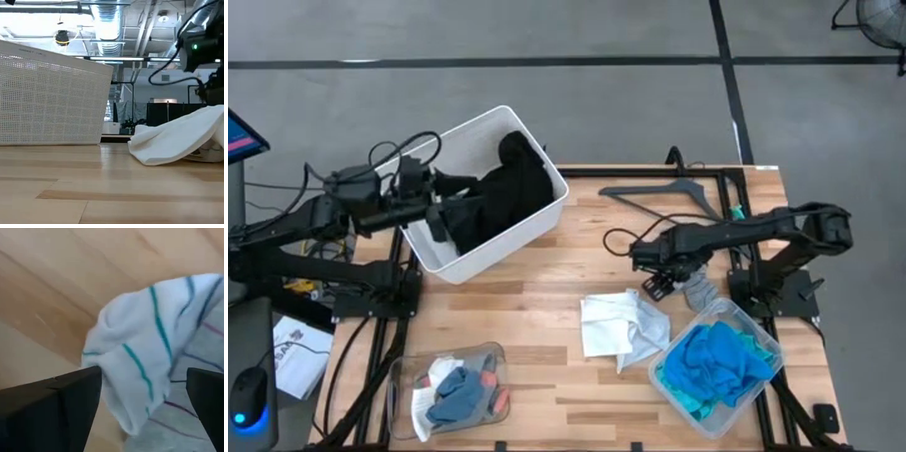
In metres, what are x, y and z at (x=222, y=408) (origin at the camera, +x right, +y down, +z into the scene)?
(0.043, 0.027, 0.076)

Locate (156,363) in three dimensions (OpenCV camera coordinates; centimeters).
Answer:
(2.6, 1.4, 11.5)

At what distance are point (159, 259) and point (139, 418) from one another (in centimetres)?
9.7

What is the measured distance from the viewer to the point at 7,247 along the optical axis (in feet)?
0.362

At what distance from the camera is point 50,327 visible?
5.02 inches

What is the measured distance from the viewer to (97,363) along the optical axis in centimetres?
11.6

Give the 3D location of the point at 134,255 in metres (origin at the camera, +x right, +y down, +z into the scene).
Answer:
(0.013, -0.048, 0.115)

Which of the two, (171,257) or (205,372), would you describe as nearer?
(205,372)

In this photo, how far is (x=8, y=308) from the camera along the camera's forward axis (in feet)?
0.400

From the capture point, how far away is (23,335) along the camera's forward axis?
12.8cm

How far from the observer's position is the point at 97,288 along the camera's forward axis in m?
0.120

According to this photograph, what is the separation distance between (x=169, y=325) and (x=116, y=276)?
42mm

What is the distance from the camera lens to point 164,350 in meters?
0.113

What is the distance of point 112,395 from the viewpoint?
12.1cm

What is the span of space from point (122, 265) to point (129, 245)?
0.037 ft

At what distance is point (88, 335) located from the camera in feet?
0.405

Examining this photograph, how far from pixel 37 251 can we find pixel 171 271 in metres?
0.076

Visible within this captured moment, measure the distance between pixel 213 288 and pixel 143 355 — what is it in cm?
5.7

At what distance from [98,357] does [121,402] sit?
0.101ft
